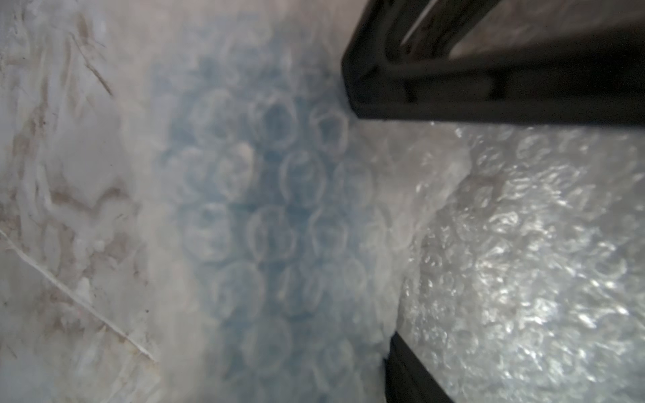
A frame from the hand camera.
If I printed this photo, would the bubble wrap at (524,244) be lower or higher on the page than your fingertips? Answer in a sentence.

The bubble wrap at (524,244) is higher in the photo.

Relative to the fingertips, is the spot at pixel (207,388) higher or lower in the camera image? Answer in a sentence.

In the camera image, the spot at pixel (207,388) appears lower than the fingertips.

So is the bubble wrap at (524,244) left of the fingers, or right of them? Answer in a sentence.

Compared with the jaws, the bubble wrap at (524,244) is off to the right.

